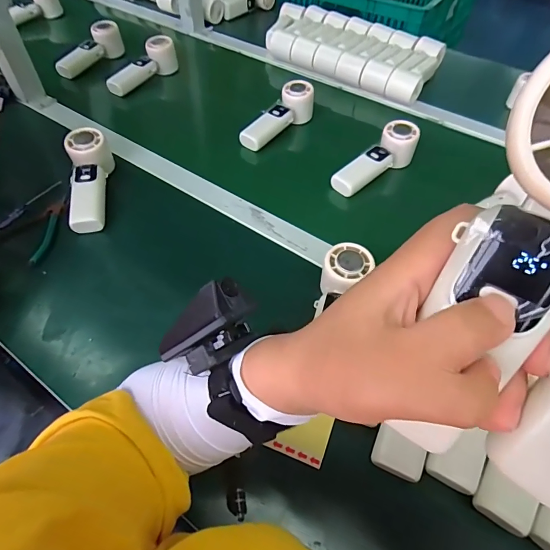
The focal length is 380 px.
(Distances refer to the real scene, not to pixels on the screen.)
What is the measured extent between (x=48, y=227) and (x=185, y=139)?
0.659m

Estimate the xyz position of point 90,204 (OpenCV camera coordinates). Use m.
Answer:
(-0.251, -0.095, 0.510)

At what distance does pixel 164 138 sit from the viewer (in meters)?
1.005

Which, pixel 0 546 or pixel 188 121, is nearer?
pixel 0 546

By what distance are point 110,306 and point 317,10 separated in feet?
2.798

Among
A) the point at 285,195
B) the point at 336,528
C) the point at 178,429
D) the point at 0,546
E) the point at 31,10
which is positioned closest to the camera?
the point at 0,546

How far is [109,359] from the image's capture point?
408 mm

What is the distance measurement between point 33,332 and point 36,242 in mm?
131

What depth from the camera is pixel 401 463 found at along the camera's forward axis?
1.060 feet

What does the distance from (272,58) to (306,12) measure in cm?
17.1

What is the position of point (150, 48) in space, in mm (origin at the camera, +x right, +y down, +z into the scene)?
(-245, -446, 738)

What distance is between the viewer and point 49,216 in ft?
1.647

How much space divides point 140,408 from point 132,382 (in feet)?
0.101

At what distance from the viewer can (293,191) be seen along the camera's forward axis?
78.8cm

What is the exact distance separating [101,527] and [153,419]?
78 millimetres

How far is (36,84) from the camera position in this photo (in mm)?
665

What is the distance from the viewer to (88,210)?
0.505 metres

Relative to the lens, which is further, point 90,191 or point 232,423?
point 90,191

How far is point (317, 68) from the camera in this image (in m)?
0.787

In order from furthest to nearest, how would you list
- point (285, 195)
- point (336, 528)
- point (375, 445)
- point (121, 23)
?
1. point (121, 23)
2. point (285, 195)
3. point (336, 528)
4. point (375, 445)

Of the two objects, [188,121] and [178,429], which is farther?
[188,121]

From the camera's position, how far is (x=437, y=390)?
126 millimetres

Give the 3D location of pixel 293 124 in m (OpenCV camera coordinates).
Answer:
(0.034, -0.272, 0.678)
